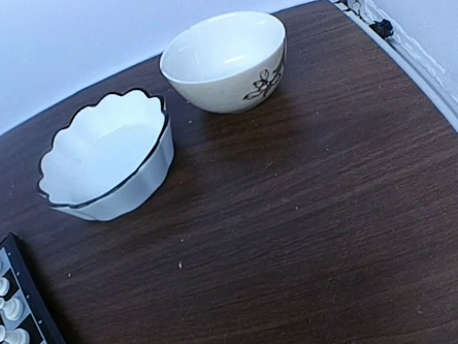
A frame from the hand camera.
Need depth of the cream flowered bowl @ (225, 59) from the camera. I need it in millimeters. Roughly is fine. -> 334 mm
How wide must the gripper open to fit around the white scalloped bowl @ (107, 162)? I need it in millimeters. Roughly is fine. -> 130 mm
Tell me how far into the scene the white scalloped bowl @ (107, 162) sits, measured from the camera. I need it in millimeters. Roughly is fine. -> 337 mm
